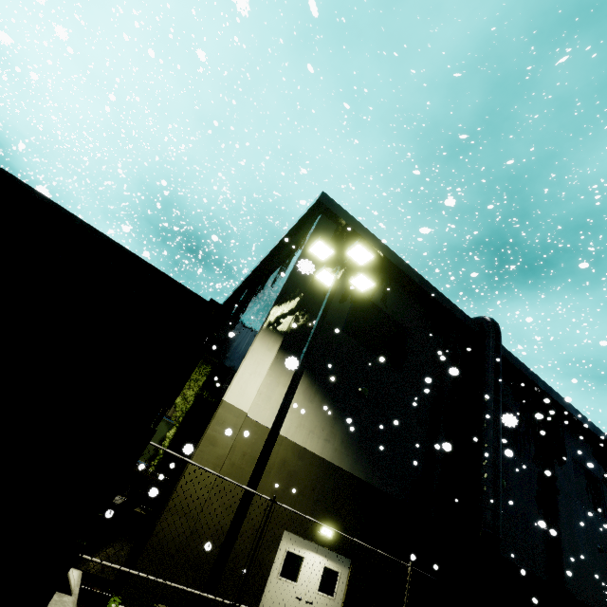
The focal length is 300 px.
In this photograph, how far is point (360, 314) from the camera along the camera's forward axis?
1498 centimetres

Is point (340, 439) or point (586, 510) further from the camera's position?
point (586, 510)

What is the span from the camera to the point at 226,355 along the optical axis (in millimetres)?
16984

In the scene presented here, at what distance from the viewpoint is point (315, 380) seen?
40.5 feet

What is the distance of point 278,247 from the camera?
18344mm

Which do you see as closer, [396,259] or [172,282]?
[172,282]

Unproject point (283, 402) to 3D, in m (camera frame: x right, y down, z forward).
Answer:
(-0.49, 2.40, 7.34)

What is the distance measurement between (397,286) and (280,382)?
30.4 feet

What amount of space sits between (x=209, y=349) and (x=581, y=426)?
86.3 ft

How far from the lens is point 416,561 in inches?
468

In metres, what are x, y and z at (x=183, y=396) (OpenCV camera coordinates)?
(-4.43, 3.45, 11.20)

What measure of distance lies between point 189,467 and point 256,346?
419 centimetres

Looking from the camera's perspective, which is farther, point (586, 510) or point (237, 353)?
point (586, 510)

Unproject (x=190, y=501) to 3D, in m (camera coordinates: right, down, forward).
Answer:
(-3.15, 5.50, 8.44)

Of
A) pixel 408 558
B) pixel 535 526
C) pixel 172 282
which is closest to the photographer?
pixel 172 282

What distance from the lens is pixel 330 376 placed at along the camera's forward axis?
42.1ft

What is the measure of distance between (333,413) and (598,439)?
75.5 ft

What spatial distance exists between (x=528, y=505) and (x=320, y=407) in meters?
14.4

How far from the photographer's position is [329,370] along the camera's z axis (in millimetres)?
12891

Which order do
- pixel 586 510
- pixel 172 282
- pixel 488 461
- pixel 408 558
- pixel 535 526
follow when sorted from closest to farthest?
1. pixel 172 282
2. pixel 408 558
3. pixel 488 461
4. pixel 535 526
5. pixel 586 510

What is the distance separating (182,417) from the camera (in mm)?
10914

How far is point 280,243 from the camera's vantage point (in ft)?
59.1

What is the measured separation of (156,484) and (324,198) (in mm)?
13072
